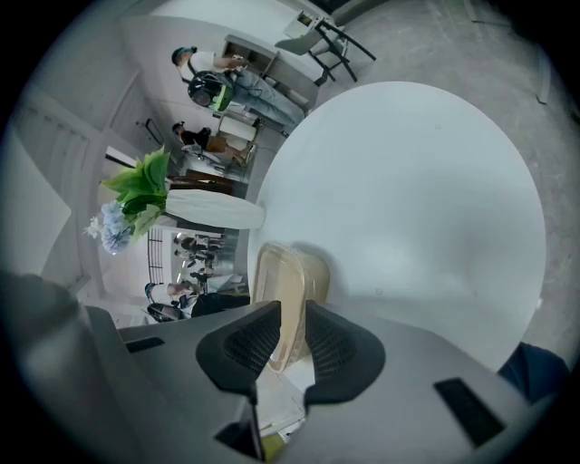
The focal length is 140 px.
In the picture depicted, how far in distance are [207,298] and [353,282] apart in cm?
180.5

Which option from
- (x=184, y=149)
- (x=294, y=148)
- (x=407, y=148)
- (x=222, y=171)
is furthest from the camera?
(x=222, y=171)

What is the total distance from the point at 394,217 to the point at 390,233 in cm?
1.6

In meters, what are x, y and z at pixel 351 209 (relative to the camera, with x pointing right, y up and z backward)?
(0.065, 0.028, -0.148)

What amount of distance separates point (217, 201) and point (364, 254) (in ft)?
0.887

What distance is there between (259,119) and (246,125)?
1.001 ft

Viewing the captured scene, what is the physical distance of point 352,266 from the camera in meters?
0.140

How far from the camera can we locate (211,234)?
3630 mm

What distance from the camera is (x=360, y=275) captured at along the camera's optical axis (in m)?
0.132

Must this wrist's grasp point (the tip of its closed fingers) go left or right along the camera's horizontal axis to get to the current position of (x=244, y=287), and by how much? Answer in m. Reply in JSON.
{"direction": "left", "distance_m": 0.904}

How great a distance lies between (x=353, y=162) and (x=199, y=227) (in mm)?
4274

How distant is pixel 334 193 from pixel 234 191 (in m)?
3.681

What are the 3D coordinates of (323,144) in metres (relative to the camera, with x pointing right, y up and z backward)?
(0.046, 0.142, -0.191)

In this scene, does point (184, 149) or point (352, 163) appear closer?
point (352, 163)

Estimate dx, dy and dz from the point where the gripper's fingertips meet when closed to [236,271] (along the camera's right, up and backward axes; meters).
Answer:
(-1.003, -0.601, -2.183)

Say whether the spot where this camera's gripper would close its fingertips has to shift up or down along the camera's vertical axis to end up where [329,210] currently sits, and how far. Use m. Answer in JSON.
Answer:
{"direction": "up", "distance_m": 0.084}

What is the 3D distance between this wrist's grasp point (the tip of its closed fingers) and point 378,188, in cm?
13.8

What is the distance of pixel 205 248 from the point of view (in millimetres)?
4248

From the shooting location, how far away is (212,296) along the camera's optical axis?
145.1cm

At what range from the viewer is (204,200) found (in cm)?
23.6

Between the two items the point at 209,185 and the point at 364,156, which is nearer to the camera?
the point at 364,156

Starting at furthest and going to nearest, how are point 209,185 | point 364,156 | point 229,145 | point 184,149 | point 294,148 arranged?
point 209,185 → point 229,145 → point 184,149 → point 294,148 → point 364,156

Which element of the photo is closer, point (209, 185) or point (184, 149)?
point (184, 149)

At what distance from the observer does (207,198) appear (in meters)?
0.239

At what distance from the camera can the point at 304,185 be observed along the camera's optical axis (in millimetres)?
219

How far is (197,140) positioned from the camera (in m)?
2.134

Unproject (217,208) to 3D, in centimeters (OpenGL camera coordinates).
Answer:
(-15.5, 5.2, -25.3)
